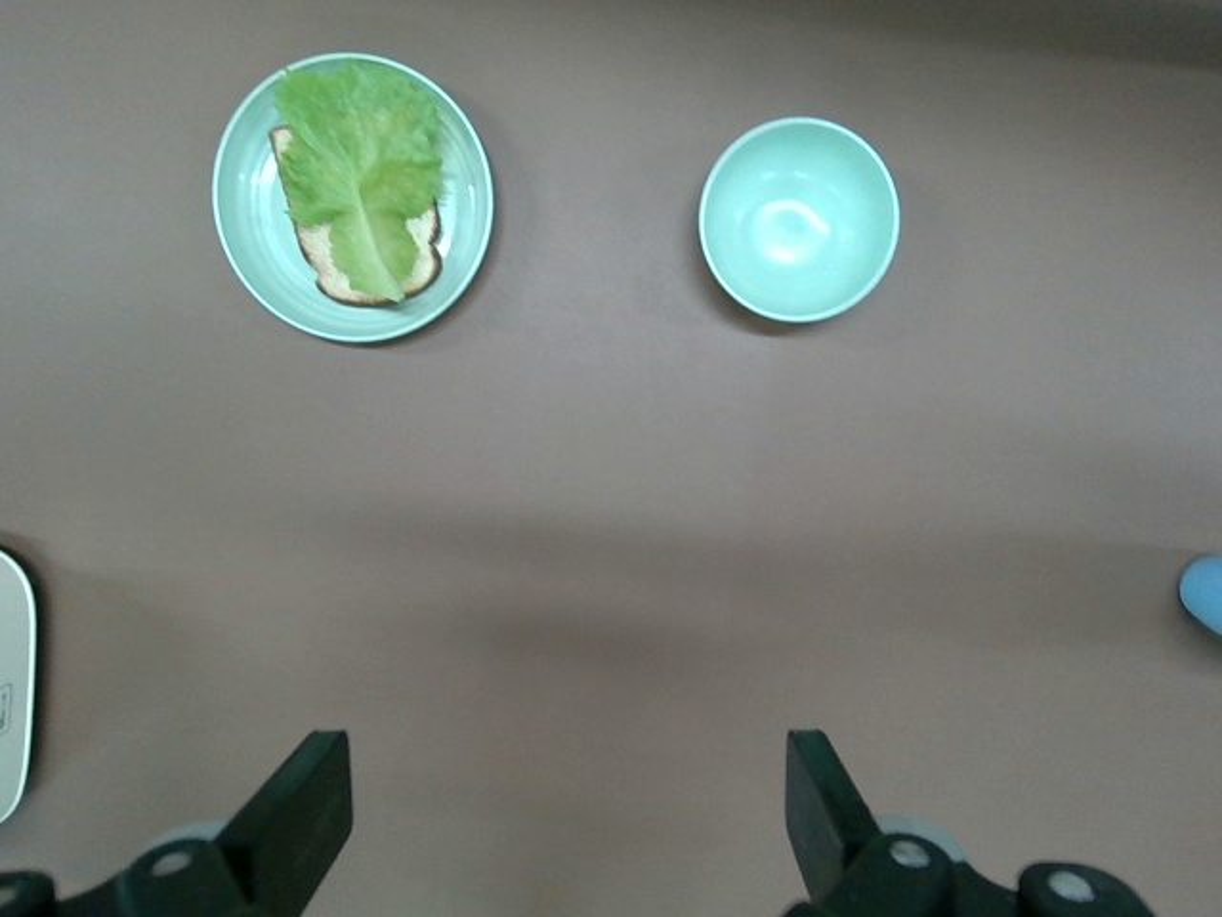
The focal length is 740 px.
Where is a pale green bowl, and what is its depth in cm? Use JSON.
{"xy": [799, 201], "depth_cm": 53.2}
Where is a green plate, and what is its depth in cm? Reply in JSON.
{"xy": [249, 195], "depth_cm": 53.3}
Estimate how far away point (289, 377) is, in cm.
56.1
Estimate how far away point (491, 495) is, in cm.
57.0
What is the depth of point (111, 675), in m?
0.59
